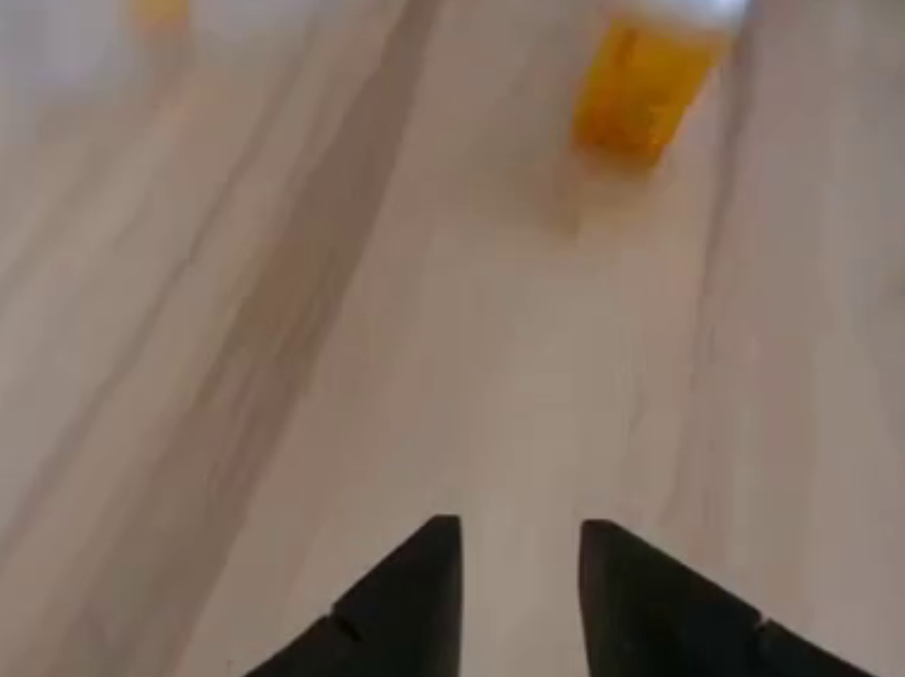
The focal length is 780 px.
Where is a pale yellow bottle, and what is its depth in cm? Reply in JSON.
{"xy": [657, 61], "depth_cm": 24.7}
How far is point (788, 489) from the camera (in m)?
0.234
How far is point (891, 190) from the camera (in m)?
0.312
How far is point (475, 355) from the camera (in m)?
0.239
